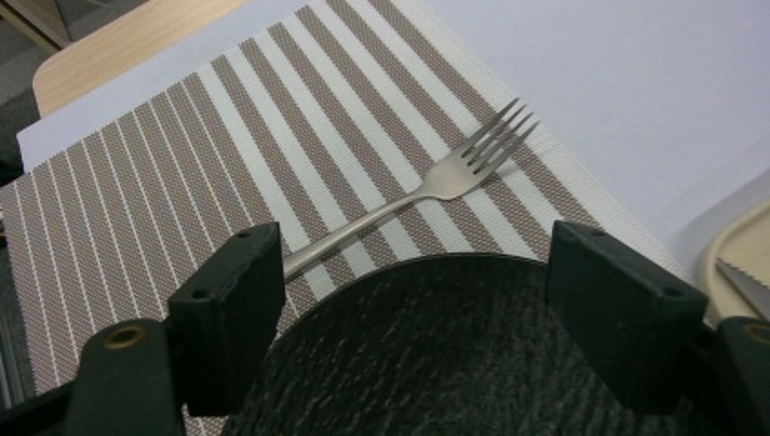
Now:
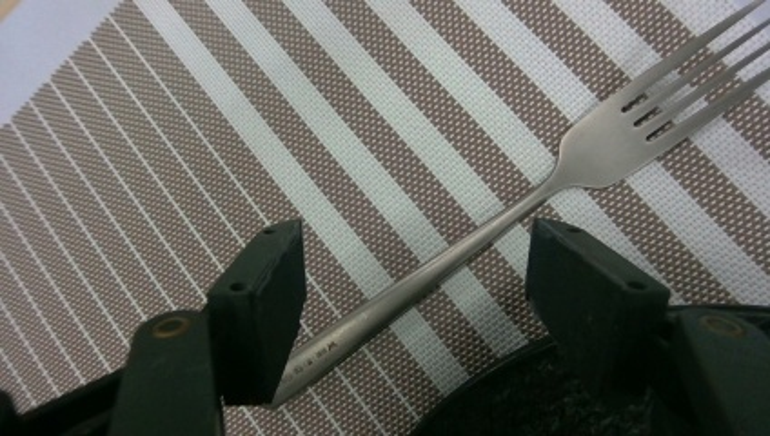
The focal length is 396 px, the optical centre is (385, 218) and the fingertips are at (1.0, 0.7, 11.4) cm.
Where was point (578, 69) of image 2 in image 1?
[440, 131]
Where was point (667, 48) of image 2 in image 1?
[484, 120]
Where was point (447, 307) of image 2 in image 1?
[343, 265]
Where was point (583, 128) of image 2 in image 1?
[440, 165]
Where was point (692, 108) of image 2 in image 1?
[496, 153]
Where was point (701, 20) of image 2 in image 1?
[498, 104]
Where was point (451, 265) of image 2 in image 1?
[348, 236]
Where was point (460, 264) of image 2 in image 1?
[354, 236]
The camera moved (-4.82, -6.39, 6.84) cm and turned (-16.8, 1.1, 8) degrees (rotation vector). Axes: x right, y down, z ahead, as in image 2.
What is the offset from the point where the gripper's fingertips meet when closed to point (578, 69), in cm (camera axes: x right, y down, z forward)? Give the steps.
In image 1: (440, 131)
Lens distortion: small
Without the rotation = (440, 131) rotated by (16.8, -1.1, -8) degrees = (416, -10)
Parallax in x = 416 − 578 = -162 px
Pixels from centre = 416 − 385 = 31 px
Depth = (focal length × move right − pixels from centre × move ahead) / parallax = (396 × (-4.82) − 31 × 6.84) / (-162) = (-1908.72 − 212.04) / (-162) = -2120.76 / (-162) = 13.1 cm
Right of the camera = (x − centre x) × depth / focal length = (578 − 385) × 13.1 / 396 = 6.4 cm
Down from the camera = (y − centre y) × depth / focal length = (69 − 218) × 13.1 / 396 = -4.9 cm
Offset = (right, down, depth) − fingertips = (6.4, -4.9, 13.1) − (1.0, 0.7, 11.4) = (5.4, -5.6, 1.7) cm
Would closing now pinch that exact spot? no
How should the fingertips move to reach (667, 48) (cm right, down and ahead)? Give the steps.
In image 1: (484, 120)
Lens distortion: small
Without the rotation = (484, 120) rotated by (16.8, -1.1, -8) degrees = (463, -31)
Parallax in x = 463 − 667 = -204 px
Pixels from centre = 463 − 385 = 78 px
Depth = (focal length × move right − pixels from centre × move ahead) / parallax = (396 × (-4.82) − 78 × 6.84) / (-204) = (-1908.72 − 533.52) / (-204) = -2442.24 / (-204) = 12.0 cm
Right of the camera ≈ 8.7 cm
Down from the camera ≈ -5.2 cm
Offset = (right, down, depth) − fingertips = (8.7, -5.2, 12.0) − (1.0, 0.7, 11.4) = (7.7, -5.9, 0.6) cm
Would closing now pinch that exact spot? no
